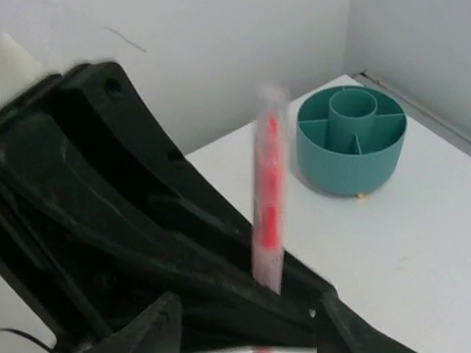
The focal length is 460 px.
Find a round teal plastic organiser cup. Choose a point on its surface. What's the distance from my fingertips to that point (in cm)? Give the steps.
Where the fingertips would meet: at (248, 305), depth ~ 14.9 cm
Round teal plastic organiser cup: at (350, 125), depth ~ 59.2 cm
Forward = object depth - fingertip depth = 59.2 - 14.9 = 44.3 cm
Right of the fingertips ~ 12.6 cm
Down from the fingertips ~ -16.2 cm
Distance = sqrt(forward**2 + right**2 + down**2) = sqrt(44.3**2 + 12.6**2 + (-16.2)**2) = 48.8 cm
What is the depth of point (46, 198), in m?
0.133
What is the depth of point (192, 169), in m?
0.175
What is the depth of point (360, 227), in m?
0.624
